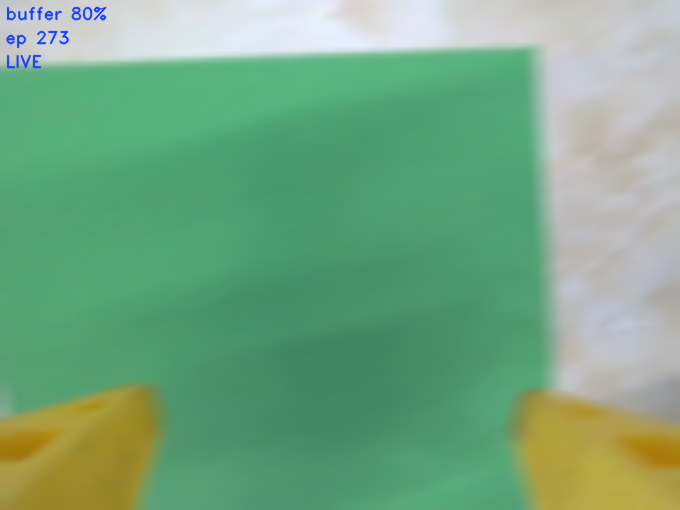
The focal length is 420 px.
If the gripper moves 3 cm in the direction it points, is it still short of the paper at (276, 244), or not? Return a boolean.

true

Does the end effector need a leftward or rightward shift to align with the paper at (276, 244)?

left

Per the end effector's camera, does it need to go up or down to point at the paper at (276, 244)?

up

